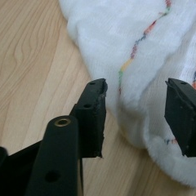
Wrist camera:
In terms of distance to the camera, between the spot at pixel (x=24, y=40) and the spot at pixel (x=166, y=15) the larger belongs to the spot at pixel (x=24, y=40).
The camera sees the cloth at (x=180, y=37) at a depth of 13.2 centimetres.
From the viewpoint of this photo, the spot at pixel (x=139, y=189) is 10.6 centimetres away.
The spot at pixel (x=151, y=149) lies at roughly 9.5 centimetres from the camera.
